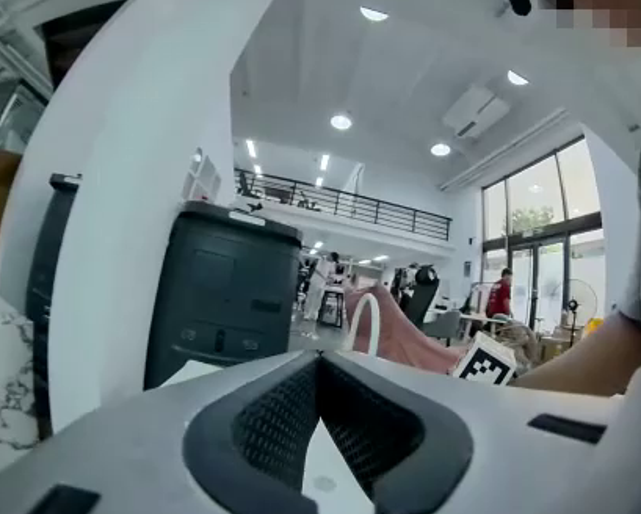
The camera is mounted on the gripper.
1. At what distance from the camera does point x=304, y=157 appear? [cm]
About 743.5 centimeters.
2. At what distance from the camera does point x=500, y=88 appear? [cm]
About 384.5 centimeters.
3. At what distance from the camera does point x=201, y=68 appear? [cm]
About 60.4 centimeters.
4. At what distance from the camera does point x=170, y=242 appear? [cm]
About 77.8 centimeters.
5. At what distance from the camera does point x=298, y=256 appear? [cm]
About 100.3 centimeters.
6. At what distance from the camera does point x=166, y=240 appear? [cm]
About 72.0 centimeters.
